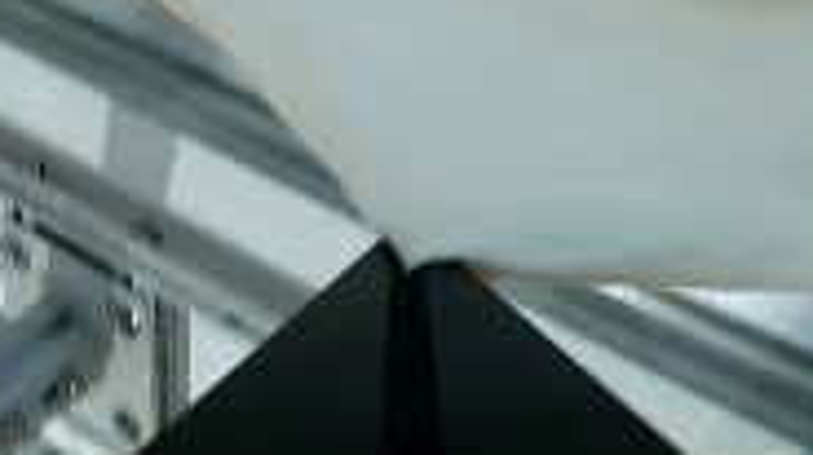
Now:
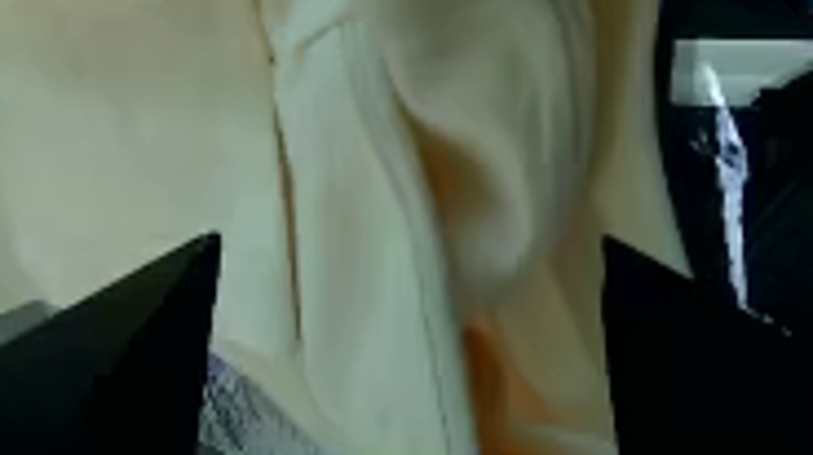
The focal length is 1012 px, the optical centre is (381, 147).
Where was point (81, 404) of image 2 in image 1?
on the gripper
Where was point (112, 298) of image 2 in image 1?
on the gripper
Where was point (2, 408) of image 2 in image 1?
on the gripper
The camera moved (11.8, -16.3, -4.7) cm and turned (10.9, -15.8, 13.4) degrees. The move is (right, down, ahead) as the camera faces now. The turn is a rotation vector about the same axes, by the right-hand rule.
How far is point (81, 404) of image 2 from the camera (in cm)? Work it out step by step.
In image 1: it moves with the camera, so can't triangulate
Estimated depth ~ 11.2 cm
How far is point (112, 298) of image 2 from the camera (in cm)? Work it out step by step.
In image 1: it moves with the camera, so can't triangulate
Estimated depth ~ 13.8 cm
